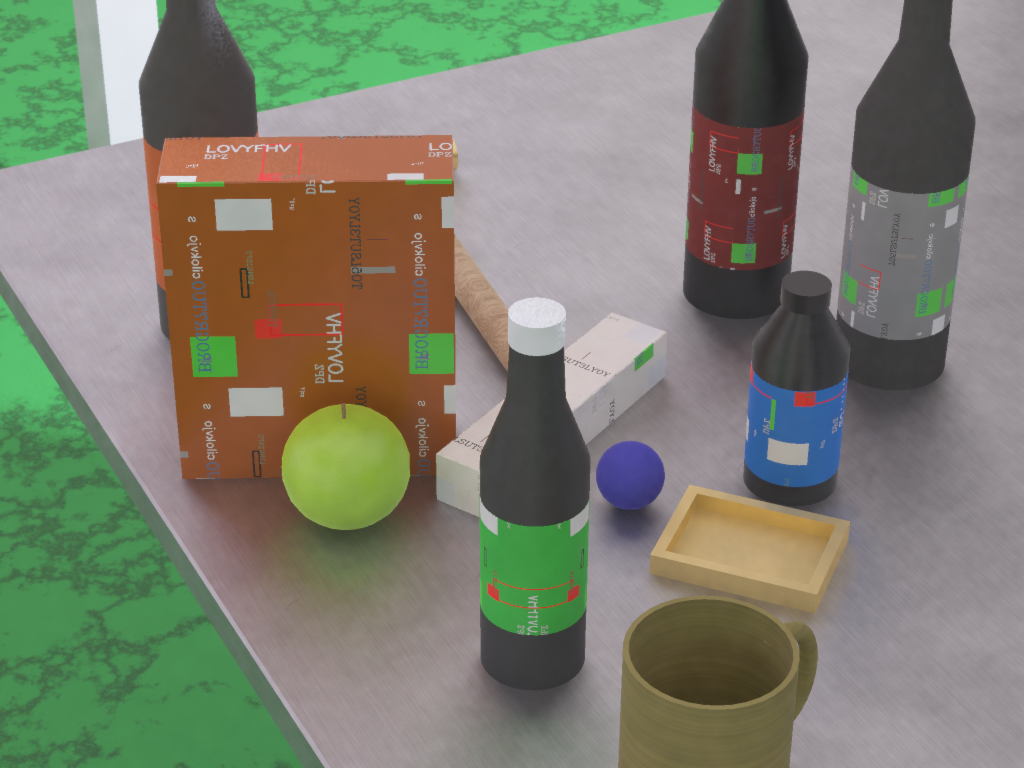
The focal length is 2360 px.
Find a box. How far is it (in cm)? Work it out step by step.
Location: (307, 291)
Opposite edges: (167, 308), (454, 305)
Size in the image = √((454 - 167)² + (308 - 305)²) = 287 px
True size ≈ 17.3 cm
Depth = focal length × true size / size in the image = 2360 × 17.3 / 287 = 142.3 cm
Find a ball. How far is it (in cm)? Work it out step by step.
Location: (630, 475)
Opposite edges: (630, 441), (630, 509)
Size in the image = 509 - 441 = 68 px
True size ≈ 4.2 cm
Depth = focal length × true size / size in the image = 2360 × 4.2 / 68 = 145.8 cm
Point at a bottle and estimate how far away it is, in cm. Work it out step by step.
Location: (797, 396)
Opposite edges: (789, 505), (807, 271)
Size in the image = √((807 - 789)² + (505 - 271)²) = 235 px
True size ≈ 15.1 cm
Depth = focal length × true size / size in the image = 2360 × 15.1 / 235 = 151.6 cm
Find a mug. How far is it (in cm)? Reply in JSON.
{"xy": [716, 672], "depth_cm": 125.2}
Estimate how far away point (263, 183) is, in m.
1.377
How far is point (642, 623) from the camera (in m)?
1.213
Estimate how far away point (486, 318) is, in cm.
161.4
